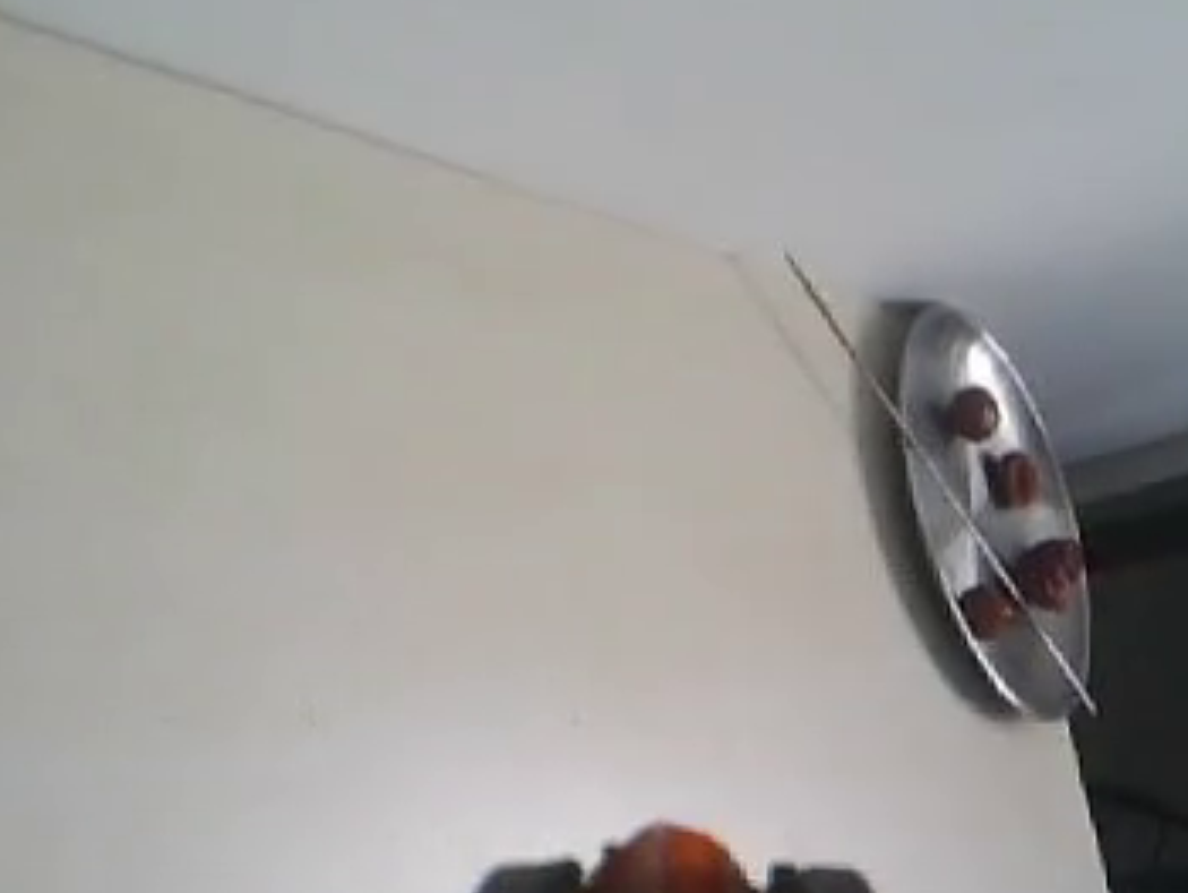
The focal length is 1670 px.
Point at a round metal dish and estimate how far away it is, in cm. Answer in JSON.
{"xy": [952, 354], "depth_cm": 81.3}
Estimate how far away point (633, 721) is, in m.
0.520
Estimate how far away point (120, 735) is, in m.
0.356
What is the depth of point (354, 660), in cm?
42.3
